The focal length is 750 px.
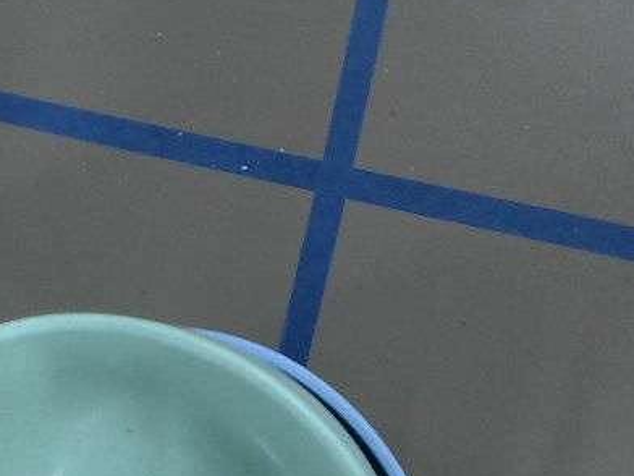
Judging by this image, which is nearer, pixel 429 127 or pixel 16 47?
pixel 429 127

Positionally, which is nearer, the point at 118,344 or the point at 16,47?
the point at 118,344

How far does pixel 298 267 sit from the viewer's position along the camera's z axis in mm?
233

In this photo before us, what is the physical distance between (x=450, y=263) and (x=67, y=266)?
0.404ft

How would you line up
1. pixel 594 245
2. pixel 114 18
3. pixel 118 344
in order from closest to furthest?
pixel 118 344
pixel 594 245
pixel 114 18

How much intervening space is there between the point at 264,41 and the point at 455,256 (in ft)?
0.300

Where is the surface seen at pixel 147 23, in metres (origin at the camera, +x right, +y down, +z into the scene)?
(-0.055, -0.070, 0.246)

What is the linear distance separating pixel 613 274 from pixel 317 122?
101 millimetres

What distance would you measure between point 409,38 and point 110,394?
13.7 cm

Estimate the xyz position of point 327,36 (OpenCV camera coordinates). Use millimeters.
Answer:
(3, -64, 237)

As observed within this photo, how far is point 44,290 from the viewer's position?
24.6 cm

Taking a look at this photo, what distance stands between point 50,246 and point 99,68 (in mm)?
60

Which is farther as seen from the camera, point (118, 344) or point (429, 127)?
point (429, 127)

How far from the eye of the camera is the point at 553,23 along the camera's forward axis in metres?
0.226

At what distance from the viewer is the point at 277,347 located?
234mm

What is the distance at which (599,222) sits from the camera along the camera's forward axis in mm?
220

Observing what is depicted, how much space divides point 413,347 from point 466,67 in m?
0.088

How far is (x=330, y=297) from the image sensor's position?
9.12 inches

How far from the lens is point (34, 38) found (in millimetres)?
252

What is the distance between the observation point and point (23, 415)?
193 millimetres

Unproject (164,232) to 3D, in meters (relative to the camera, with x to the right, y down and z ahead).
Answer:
(-0.049, -0.002, 0.241)

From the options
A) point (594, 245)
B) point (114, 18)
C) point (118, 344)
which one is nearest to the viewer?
point (118, 344)

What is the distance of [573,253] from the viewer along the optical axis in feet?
0.724
